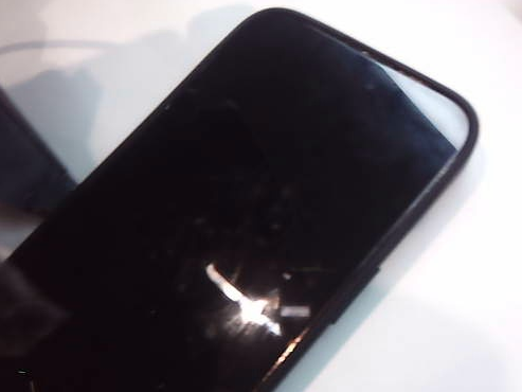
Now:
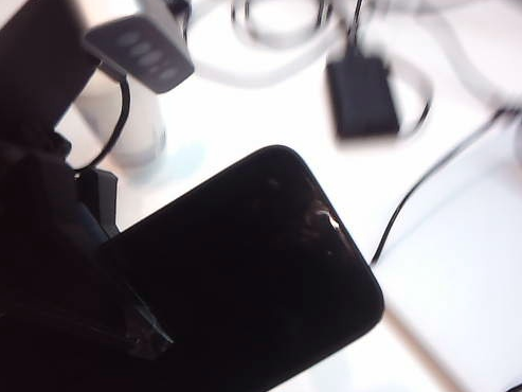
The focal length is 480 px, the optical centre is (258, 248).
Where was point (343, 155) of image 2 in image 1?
out of view
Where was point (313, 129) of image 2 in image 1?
out of view
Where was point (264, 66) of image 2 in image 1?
out of view
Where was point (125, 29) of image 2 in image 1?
out of view
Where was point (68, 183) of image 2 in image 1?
out of view
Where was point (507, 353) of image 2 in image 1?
out of view
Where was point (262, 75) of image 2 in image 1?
out of view
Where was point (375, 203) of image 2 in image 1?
out of view
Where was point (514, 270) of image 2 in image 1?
out of view
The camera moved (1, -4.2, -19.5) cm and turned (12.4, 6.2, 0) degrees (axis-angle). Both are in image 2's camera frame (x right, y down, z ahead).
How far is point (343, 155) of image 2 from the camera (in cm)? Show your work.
Same point in image 1: out of view, so can't triangulate
Depth ≈ 40.7 cm
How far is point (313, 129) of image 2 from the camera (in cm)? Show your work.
Same point in image 1: out of view, so can't triangulate
Depth ≈ 42.5 cm
